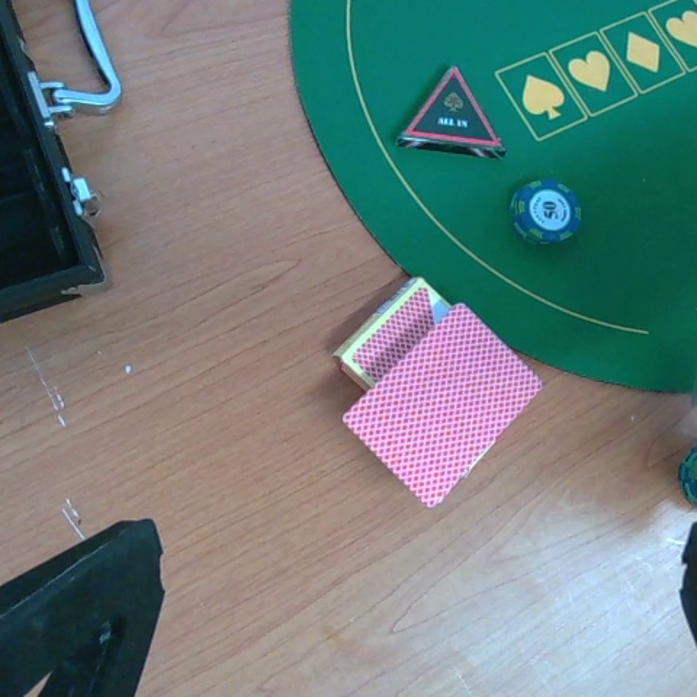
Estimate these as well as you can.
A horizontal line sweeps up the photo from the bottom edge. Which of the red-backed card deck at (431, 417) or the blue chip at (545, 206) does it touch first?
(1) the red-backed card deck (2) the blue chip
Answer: 1
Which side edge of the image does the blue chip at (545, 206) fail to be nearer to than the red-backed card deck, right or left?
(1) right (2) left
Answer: 2
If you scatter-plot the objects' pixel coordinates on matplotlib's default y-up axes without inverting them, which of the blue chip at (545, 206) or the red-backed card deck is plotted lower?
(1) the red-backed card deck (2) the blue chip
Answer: 2
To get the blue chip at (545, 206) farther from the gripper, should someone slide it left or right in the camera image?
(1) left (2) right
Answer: 2
